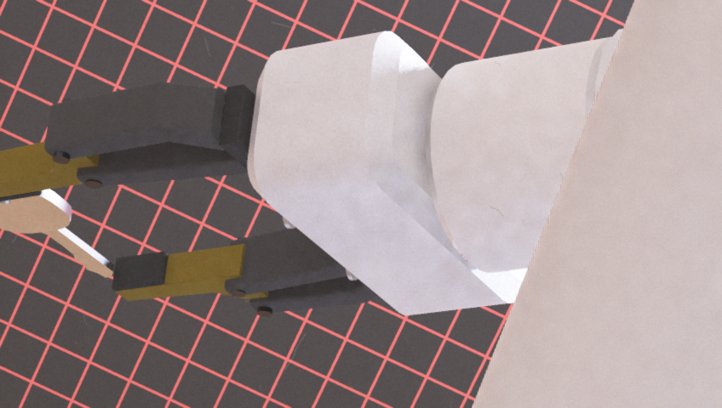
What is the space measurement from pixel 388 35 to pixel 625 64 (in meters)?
0.23

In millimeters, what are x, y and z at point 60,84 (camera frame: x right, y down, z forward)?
(-371, -148, 2929)

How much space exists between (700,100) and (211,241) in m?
2.62

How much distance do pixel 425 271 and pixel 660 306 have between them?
0.28 m

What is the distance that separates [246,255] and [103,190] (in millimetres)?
2284

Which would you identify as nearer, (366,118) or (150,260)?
(366,118)

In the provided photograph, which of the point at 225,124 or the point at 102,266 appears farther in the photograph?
the point at 102,266

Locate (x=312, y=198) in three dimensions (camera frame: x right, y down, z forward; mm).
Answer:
(-12, -1, 590)

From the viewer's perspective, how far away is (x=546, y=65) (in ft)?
1.92

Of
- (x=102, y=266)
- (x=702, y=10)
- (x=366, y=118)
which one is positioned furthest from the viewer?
(x=102, y=266)

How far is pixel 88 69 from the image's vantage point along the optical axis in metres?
2.92

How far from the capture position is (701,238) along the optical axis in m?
0.34

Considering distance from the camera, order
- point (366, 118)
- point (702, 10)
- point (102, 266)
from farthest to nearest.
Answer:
point (102, 266) > point (366, 118) > point (702, 10)

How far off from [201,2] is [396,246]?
2.31 metres

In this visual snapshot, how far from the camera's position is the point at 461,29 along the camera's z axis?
2.89 meters

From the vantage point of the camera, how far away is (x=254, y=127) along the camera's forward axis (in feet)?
1.96

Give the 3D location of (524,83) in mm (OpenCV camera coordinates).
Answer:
(40, -30, 584)

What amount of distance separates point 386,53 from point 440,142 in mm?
26

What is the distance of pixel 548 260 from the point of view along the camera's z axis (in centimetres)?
36.3

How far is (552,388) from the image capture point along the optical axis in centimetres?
35.3

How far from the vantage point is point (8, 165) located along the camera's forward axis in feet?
2.10

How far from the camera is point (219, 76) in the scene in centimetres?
291.6
